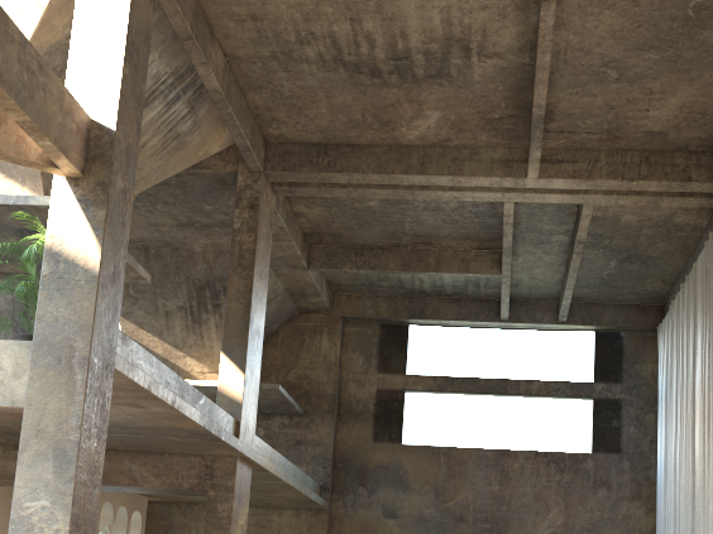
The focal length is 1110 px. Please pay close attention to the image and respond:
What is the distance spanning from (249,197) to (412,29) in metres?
4.99

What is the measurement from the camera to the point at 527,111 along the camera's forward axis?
58.5 feet

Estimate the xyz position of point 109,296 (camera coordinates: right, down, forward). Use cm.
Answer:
(-256, 32, 1169)

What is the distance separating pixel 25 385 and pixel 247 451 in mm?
6911

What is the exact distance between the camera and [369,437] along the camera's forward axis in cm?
2747

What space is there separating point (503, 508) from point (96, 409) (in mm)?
17008

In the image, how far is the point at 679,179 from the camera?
18636 millimetres

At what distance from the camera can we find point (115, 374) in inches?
479

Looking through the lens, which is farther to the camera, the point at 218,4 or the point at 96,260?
the point at 218,4

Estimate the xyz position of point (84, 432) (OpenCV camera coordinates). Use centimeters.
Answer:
(-270, 164, 1099)

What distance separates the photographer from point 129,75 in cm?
1228

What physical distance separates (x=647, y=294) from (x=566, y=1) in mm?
13200

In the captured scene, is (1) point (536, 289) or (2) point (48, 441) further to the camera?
(1) point (536, 289)

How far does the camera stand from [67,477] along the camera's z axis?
10800 mm

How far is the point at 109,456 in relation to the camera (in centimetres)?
1833

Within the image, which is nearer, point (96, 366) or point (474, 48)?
point (96, 366)

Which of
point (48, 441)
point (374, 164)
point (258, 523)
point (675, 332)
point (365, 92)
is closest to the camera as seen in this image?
point (48, 441)

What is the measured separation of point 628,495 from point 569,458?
5.49 ft

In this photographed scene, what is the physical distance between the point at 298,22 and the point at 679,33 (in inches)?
203

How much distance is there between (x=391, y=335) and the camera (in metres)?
28.2

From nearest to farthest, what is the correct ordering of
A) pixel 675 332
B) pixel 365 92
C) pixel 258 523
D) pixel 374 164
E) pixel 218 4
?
pixel 218 4
pixel 365 92
pixel 374 164
pixel 675 332
pixel 258 523

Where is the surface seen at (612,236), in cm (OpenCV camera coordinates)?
(527, -61, 2292)

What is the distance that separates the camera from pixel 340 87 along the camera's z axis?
57.6 feet
